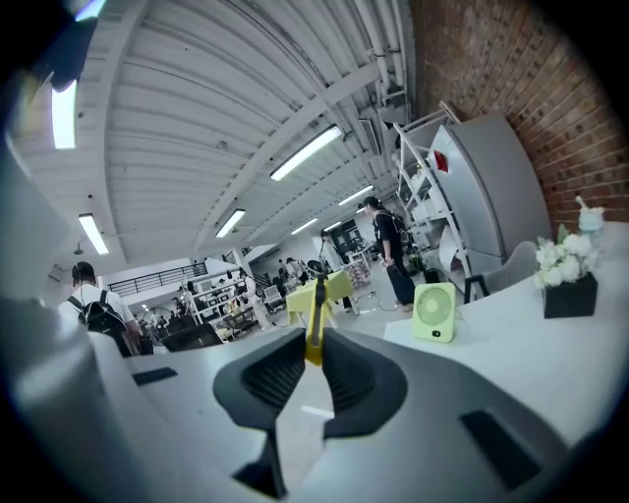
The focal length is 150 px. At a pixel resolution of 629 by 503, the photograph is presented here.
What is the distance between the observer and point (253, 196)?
10.214 ft

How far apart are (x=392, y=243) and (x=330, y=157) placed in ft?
7.542

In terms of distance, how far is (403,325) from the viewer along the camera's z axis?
470 millimetres

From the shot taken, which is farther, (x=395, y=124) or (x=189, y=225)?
(x=189, y=225)

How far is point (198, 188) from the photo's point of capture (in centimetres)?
200.0

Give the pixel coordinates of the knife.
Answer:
[315,313]

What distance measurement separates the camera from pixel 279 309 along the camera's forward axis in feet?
15.928

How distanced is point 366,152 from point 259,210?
3.091 metres

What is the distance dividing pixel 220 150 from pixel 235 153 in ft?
0.762

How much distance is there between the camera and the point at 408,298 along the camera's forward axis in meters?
1.800

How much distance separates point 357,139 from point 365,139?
7.62 inches

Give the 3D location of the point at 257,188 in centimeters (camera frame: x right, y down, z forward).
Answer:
(-124.2, -138.7, 286.3)

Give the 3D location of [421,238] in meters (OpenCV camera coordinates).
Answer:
(1.740, -0.262, 2.167)

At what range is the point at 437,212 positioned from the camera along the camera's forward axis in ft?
4.468

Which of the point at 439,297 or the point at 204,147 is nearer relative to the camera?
the point at 439,297

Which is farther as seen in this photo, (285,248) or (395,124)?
(285,248)

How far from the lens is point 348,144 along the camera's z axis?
101.03 inches

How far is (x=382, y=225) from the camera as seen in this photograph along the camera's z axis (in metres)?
1.734
